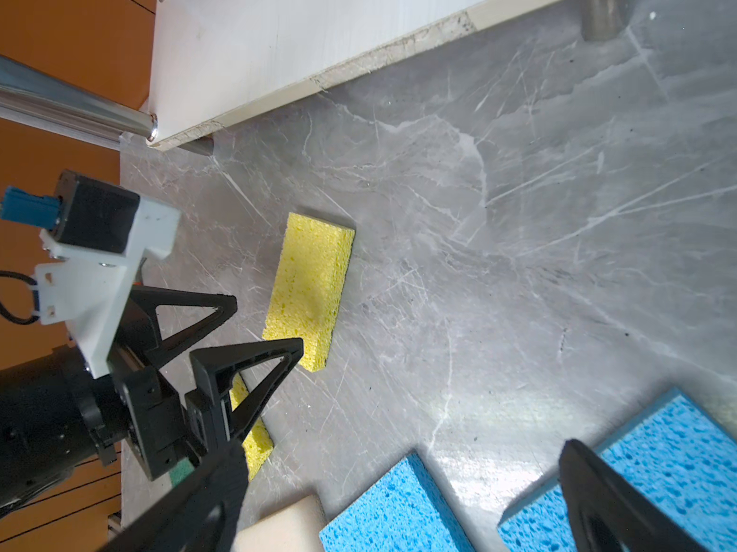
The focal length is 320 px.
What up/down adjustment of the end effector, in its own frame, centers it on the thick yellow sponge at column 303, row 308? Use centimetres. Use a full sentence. The gripper's vertical error to the thick yellow sponge at column 303, row 308, expressed in its own frame, is 6.5 centimeters down.
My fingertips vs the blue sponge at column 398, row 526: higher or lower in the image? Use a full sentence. In the image, the fingertips appear higher than the blue sponge at column 398, row 526.
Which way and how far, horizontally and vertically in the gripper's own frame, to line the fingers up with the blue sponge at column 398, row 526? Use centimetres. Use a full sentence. The alignment correction needed for the blue sponge at column 398, row 526 in the gripper frame is 0.4 centimeters left and 15.9 centimeters down.
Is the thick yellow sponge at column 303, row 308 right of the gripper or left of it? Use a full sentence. Aligning the TCP with the thick yellow sponge at column 303, row 308 requires a shift to the left.
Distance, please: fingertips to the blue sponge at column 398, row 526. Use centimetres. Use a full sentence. Distance from the claw tips to the blue sponge at column 398, row 526 is estimated at 17.1 centimeters.
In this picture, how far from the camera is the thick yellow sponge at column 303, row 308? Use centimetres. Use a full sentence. The camera is separated from the thick yellow sponge at column 303, row 308 by 29.0 centimeters.
